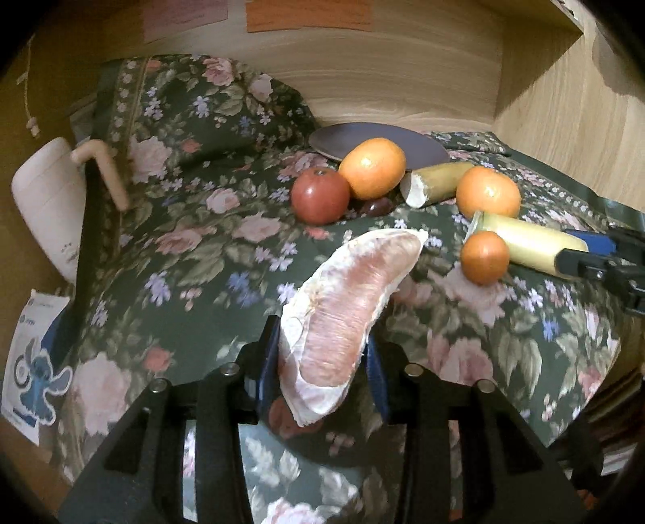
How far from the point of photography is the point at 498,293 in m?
0.139

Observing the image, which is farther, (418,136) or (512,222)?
(418,136)

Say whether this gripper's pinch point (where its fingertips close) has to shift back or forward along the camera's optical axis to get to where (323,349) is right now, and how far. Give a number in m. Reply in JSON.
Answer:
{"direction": "back", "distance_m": 0.038}

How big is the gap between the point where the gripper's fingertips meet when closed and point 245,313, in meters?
0.043

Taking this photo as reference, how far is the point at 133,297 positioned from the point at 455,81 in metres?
0.592

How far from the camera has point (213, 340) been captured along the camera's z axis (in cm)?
12.0

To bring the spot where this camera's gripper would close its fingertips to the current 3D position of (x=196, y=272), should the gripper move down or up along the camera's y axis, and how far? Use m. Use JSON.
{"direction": "up", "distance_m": 0.026}

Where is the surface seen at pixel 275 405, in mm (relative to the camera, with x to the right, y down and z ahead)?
(-22, 68, 100)

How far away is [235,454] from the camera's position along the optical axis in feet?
0.143

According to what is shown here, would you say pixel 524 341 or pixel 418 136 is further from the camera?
pixel 418 136

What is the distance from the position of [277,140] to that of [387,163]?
19.2cm

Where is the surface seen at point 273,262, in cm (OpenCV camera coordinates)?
(-3.2, 0.1, 16.2)

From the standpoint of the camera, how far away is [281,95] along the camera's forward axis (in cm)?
29.6

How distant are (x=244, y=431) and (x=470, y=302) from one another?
14.9 cm

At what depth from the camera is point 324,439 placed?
92 mm

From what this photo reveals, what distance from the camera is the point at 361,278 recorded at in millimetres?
119

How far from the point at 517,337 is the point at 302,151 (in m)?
0.306

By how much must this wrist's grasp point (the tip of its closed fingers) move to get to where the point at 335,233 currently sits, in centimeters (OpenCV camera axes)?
(1.0, -5.5, 6.2)

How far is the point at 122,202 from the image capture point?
19.7 cm

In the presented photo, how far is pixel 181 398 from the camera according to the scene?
6.2 cm

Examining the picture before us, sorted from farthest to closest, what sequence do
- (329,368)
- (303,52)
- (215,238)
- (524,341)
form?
(303,52) > (215,238) > (524,341) > (329,368)

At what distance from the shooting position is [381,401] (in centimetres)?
6.9

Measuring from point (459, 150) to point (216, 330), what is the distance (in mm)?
462

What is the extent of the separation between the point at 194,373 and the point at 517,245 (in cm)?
22.7

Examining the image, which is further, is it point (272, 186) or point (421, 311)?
point (272, 186)

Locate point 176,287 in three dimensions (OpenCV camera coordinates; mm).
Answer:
(-95, 18, 142)

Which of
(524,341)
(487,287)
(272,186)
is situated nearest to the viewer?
(524,341)
